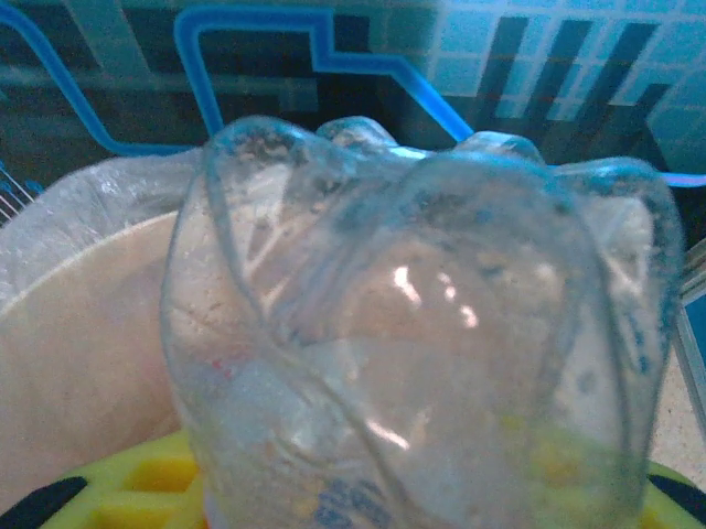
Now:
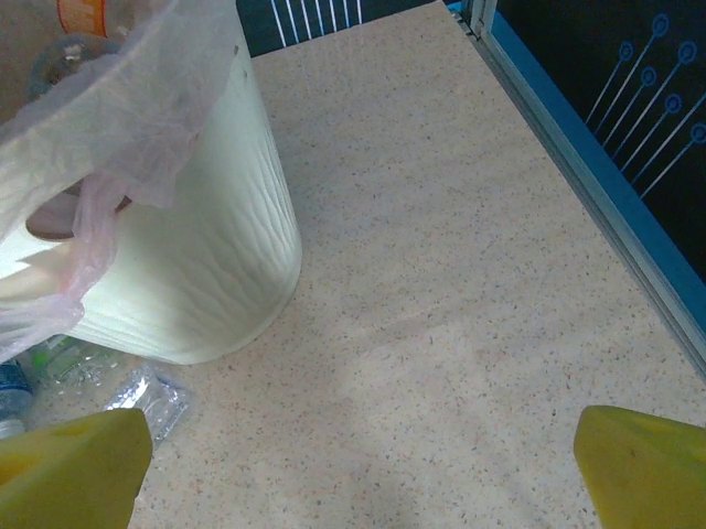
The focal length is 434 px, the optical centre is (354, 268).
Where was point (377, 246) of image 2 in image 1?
out of view
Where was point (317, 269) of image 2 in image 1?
out of view
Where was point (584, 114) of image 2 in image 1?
out of view
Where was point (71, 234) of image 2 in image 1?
out of view
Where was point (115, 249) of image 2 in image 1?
out of view
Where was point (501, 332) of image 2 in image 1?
out of view
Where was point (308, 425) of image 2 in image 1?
out of view
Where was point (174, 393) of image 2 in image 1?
out of view
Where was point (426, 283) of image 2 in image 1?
out of view
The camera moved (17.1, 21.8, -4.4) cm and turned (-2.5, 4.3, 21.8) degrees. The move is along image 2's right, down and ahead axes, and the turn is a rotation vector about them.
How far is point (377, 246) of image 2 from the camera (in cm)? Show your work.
Same point in image 1: out of view, so can't triangulate
Depth by eye ~ 44.9 cm
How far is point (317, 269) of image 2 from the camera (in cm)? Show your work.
Same point in image 1: out of view, so can't triangulate
Depth by eye ~ 44.5 cm
